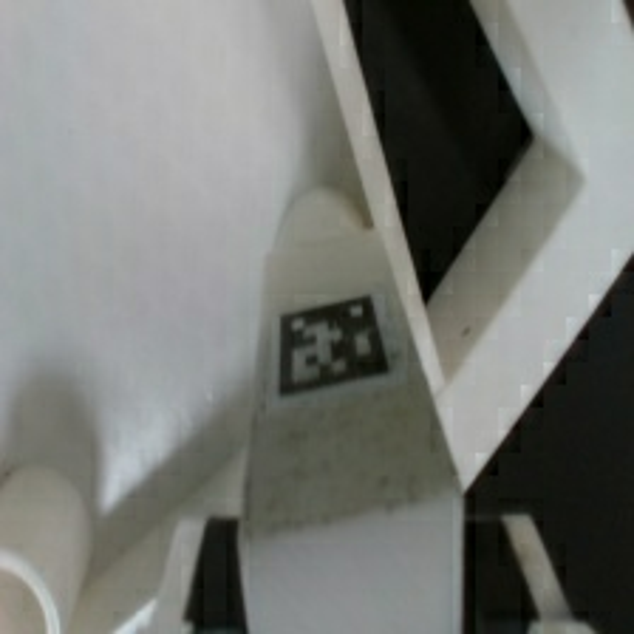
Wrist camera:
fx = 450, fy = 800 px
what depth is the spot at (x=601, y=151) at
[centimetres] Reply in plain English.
Somewhere near 12cm.
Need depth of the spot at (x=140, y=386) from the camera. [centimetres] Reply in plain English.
It's 14cm away.
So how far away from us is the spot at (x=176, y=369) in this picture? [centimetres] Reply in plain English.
That's 14cm.
